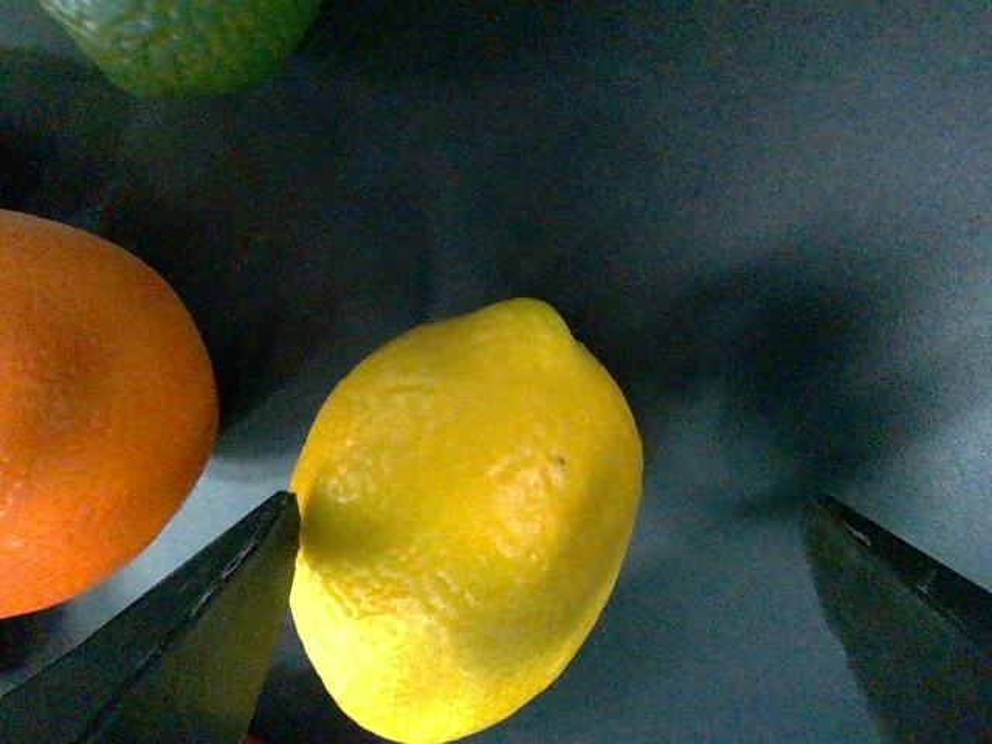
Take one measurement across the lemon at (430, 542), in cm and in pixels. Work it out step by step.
Physical size ≈ 7.1 cm
Edge pixels: (302, 641), (622, 396)
Size in pixels = √((622 - 302)² + (641 - 396)²) = 403 px
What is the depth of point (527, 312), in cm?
10.8
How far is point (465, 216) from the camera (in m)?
0.150
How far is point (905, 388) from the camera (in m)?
0.126
